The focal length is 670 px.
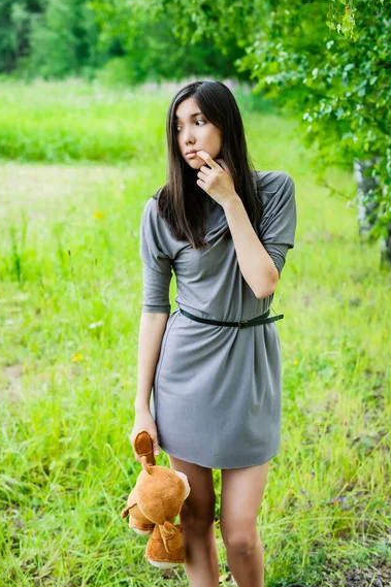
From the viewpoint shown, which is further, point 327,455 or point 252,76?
point 252,76

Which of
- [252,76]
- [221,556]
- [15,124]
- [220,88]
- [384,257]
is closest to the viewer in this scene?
[220,88]

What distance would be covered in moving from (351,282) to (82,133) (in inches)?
303

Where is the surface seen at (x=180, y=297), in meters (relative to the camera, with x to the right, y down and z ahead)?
(-0.05, 0.01, 1.95)

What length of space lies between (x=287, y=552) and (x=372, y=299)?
8.53 ft

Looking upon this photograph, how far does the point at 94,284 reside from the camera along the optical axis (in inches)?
186

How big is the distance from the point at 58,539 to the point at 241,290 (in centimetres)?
135

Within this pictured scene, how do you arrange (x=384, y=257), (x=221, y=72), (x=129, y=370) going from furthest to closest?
(x=221, y=72) → (x=384, y=257) → (x=129, y=370)

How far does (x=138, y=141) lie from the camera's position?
35.7 feet

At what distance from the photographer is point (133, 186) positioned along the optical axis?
6.83 m

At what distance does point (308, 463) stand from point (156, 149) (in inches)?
266

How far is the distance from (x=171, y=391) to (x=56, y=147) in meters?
9.81

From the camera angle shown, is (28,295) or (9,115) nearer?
(28,295)

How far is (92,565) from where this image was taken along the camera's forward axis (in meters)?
2.45

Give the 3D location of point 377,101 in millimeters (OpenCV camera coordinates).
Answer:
(832, -879, 3070)

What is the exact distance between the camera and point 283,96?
15.5 feet

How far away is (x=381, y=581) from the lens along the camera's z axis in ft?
7.63

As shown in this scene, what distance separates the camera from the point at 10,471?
2858mm

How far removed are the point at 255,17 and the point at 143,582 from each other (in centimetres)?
397

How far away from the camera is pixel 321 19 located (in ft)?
14.3

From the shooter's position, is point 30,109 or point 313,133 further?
point 30,109

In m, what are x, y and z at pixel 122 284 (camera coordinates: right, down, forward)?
(-0.50, -0.06, 4.60)

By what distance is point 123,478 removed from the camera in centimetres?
283
